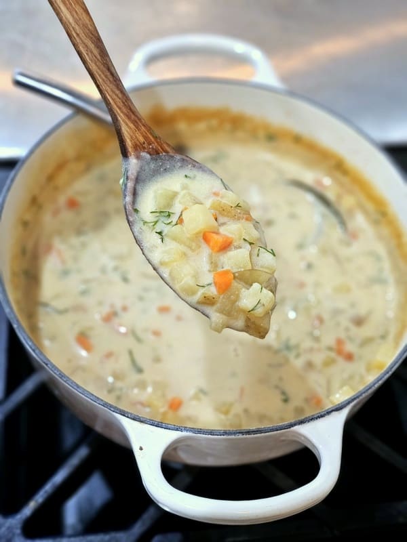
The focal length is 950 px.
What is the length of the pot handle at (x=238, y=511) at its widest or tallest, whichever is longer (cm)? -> Approx. 12.0 cm.
